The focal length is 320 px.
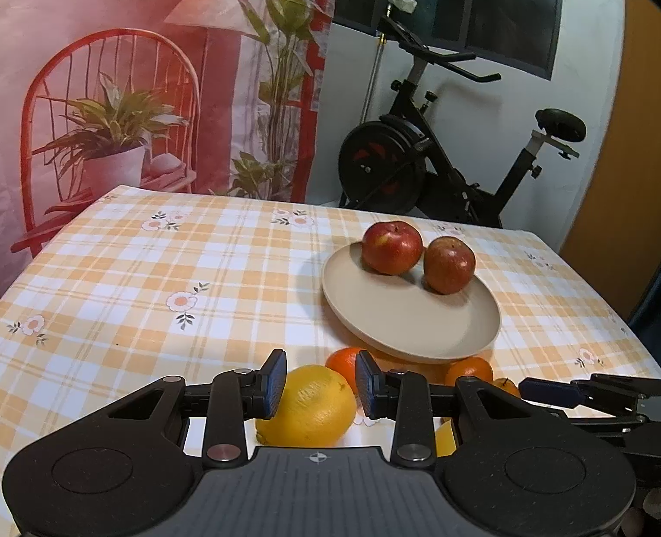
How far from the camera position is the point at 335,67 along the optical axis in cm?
136.4

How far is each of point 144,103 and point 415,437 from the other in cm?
68.9

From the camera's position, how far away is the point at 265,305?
30.9 centimetres

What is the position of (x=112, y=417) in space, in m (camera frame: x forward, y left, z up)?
(0.066, 0.059, -0.040)

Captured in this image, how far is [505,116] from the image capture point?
120.2 cm

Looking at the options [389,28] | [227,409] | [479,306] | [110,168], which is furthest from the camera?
[389,28]

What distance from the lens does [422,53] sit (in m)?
0.959

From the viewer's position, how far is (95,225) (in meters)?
0.379

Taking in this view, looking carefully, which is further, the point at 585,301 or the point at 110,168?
the point at 110,168

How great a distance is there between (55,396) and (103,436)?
209 mm

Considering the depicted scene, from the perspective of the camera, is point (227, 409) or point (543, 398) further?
point (543, 398)

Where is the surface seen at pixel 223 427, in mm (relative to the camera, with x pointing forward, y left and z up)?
(69, 26, -39)

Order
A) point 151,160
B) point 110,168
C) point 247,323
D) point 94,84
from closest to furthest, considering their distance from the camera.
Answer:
1. point 247,323
2. point 94,84
3. point 110,168
4. point 151,160

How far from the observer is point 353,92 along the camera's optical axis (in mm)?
1521

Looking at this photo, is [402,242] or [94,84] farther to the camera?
[94,84]

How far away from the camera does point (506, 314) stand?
35.8 cm

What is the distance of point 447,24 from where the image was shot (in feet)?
4.309

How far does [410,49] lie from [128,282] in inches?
47.32

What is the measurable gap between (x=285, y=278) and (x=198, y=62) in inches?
22.14

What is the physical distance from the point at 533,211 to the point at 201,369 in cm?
150.4

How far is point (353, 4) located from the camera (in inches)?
53.81

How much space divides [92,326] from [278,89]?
81.8cm

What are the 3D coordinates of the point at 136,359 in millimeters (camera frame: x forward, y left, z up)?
(224, 160, -74)
